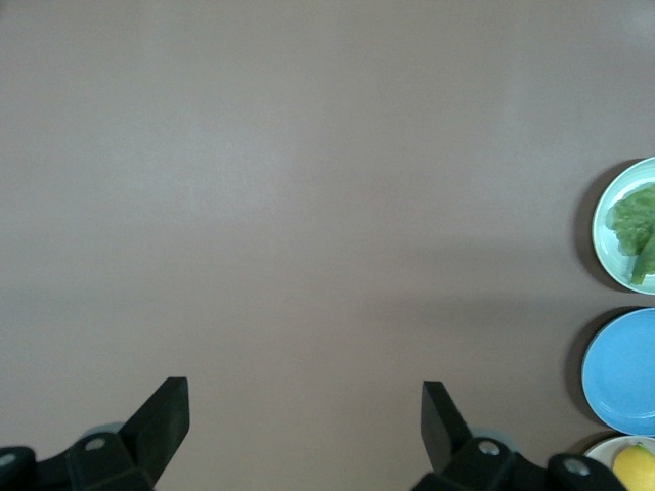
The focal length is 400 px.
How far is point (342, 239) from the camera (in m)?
0.597
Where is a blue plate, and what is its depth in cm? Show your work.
Location: (619, 358)
Endpoints: (618, 317), (618, 431)
Apparent size = 431 - 317 = 114 px
Actual size: about 17.7 cm
Depth = focal length * actual size / apparent size = 400 * 17.7 / 114 = 62.1 cm
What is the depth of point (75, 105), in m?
0.583
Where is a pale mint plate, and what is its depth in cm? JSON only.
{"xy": [638, 176], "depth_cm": 56.5}
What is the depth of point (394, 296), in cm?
60.5
